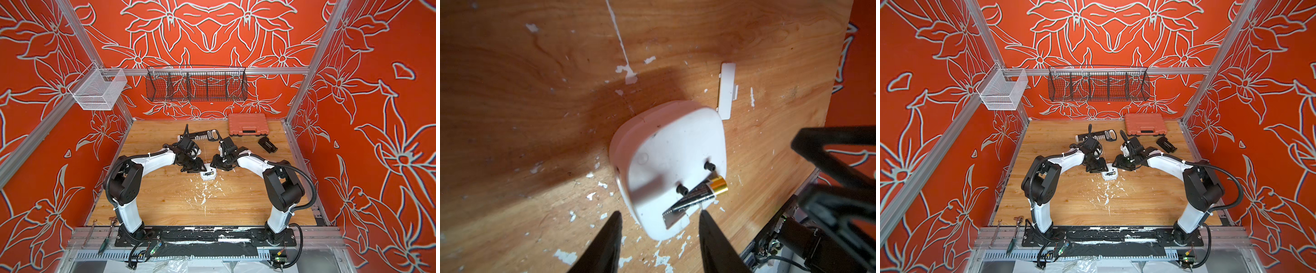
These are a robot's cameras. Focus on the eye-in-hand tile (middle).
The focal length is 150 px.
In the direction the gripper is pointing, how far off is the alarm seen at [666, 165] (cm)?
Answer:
1.4cm
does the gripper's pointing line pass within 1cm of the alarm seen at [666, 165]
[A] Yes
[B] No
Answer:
[B] No
